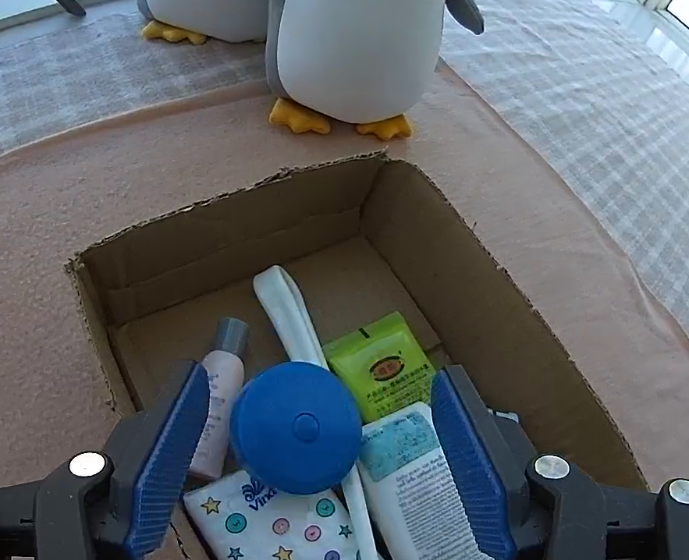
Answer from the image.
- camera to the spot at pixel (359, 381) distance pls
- 0.224 m
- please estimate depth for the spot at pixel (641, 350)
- 0.323 m
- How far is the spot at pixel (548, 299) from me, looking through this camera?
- 0.320 m
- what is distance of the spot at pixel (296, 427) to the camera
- 0.178 m
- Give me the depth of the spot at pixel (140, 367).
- 0.219 m
